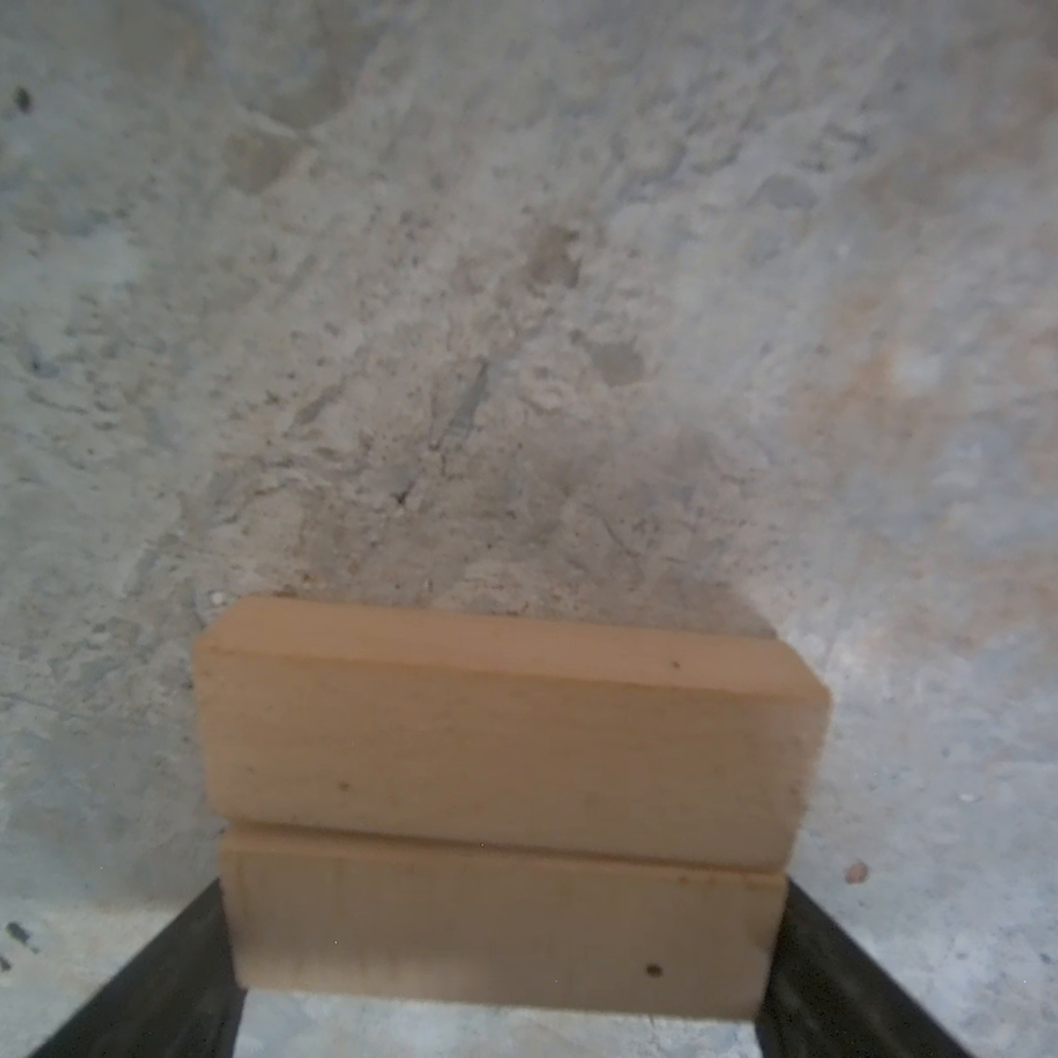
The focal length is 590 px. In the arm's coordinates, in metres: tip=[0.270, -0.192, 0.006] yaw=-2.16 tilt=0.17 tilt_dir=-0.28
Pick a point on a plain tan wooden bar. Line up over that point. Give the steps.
Plain tan wooden bar: pixel (367, 916)
Going straight down, the gripper lands at: (480, 907)
Error right in the picture ~ -0.015 m
Error up in the picture ~ 0.010 m
Picture right, in the arm's axes = (cos(yaw), sin(yaw)) = (cos(-2.16), sin(-2.16)) = (-0.556, -0.831)
Picture up, in the arm's axes = (-sin(yaw), cos(yaw)) = (0.831, -0.556)
Move = error right * picture right + error up * picture up = -0.015 * (-0.556, -0.831) + 0.010 * (0.831, -0.556) = (0.017, 0.007) m
Target = tip + move = (0.270, -0.192) + (0.017, 0.007) = (0.287, -0.185) m
Distance to move = sqrt(0.017**2 + 0.007**2) = 0.018 m
Lined up before the move (within 0.02 m)? 0.018 < 0.02, so yes
